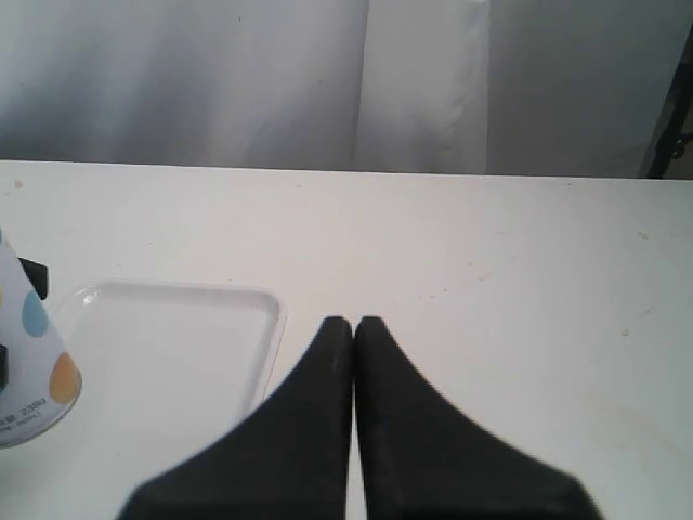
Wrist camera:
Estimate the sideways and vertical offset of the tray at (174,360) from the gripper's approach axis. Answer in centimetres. left 13.3; down 16.4
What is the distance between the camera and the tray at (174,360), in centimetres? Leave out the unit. 42.2
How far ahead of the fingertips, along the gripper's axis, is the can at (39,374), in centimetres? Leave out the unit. 14.7
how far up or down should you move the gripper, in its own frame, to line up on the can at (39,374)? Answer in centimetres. down 9.7
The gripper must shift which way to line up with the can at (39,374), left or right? left
